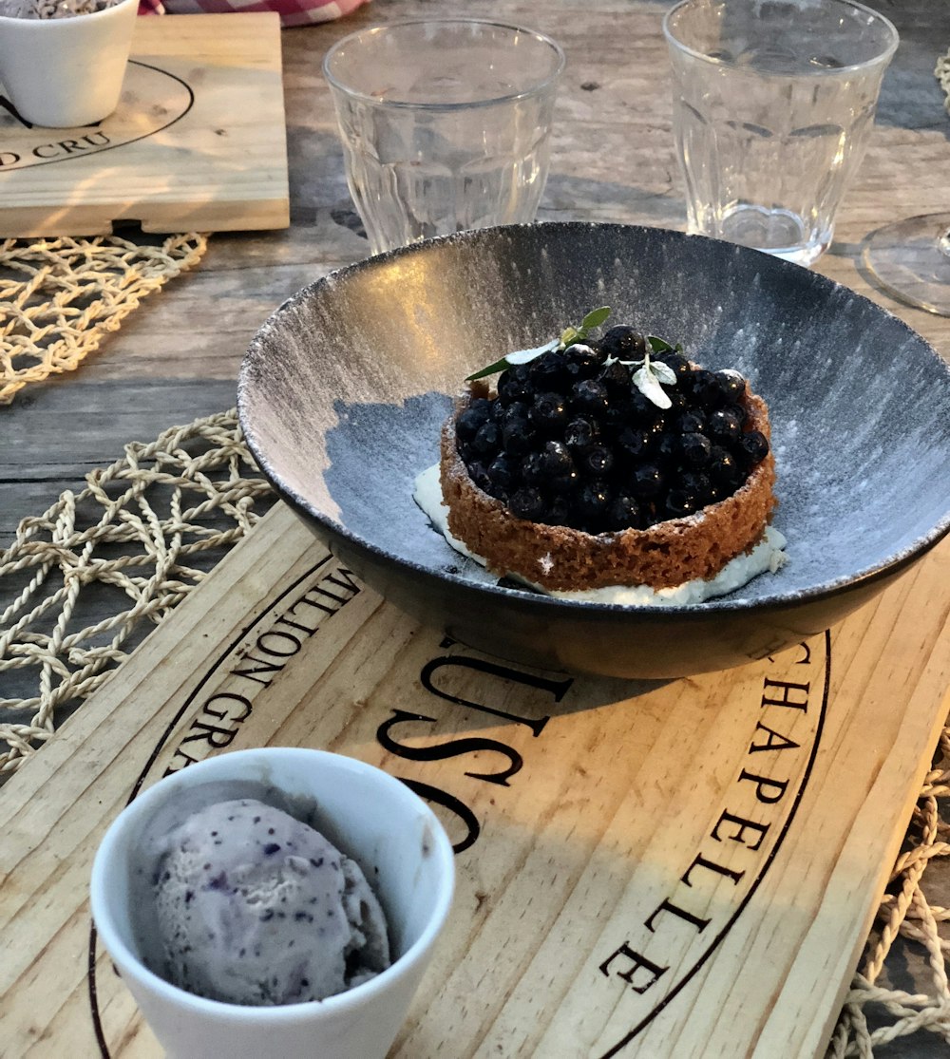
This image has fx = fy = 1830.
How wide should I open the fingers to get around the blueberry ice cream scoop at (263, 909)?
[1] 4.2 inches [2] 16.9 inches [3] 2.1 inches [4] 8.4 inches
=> 3
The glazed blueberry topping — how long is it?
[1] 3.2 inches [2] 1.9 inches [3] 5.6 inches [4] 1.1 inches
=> 1
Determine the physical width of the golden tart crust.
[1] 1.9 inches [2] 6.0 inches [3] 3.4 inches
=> 3
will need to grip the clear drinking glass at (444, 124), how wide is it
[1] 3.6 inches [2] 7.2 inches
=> 1
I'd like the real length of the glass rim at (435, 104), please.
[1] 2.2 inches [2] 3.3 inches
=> 2
